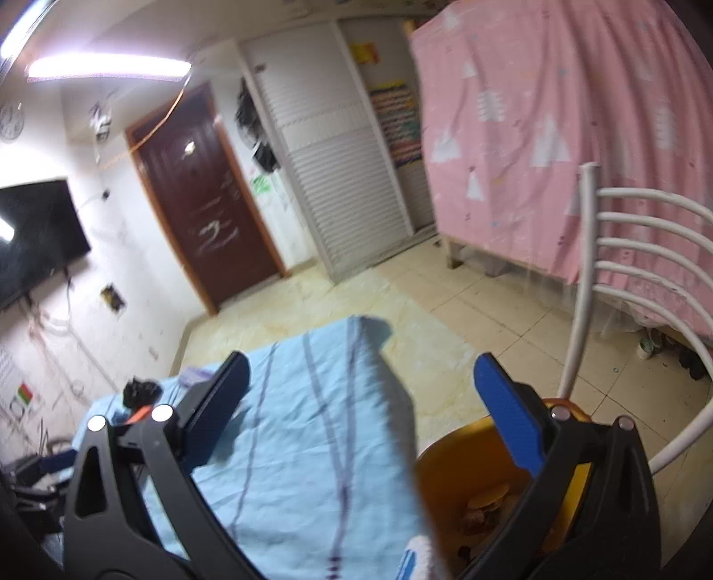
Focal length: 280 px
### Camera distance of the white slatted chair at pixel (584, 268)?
About 12.0 in from the camera.

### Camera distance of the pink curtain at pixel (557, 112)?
About 26.8 in from the camera.

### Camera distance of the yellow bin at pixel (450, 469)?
About 10.0 in from the camera.

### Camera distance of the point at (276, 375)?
About 10.4 in from the camera.

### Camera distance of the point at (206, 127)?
About 73.9 in from the camera.

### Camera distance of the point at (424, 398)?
About 39.8 in from the camera.

